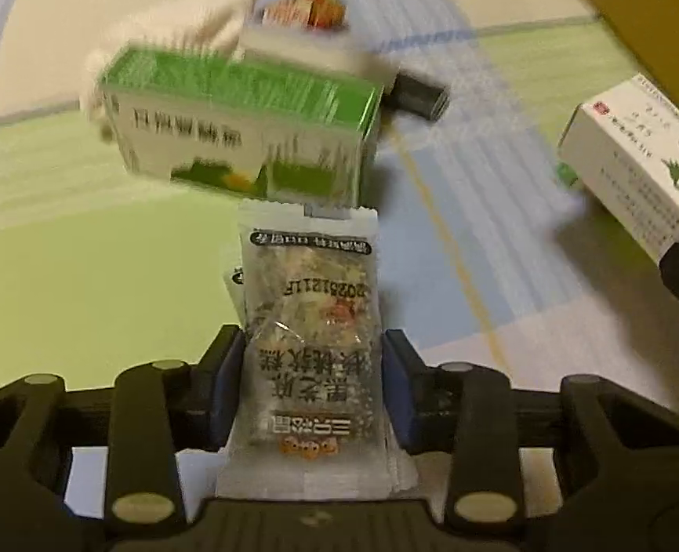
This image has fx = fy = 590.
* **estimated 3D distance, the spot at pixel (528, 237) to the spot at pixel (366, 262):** 12 cm
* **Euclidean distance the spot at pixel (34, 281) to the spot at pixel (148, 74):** 10 cm
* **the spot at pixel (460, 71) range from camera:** 30 cm
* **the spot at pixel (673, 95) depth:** 29 cm
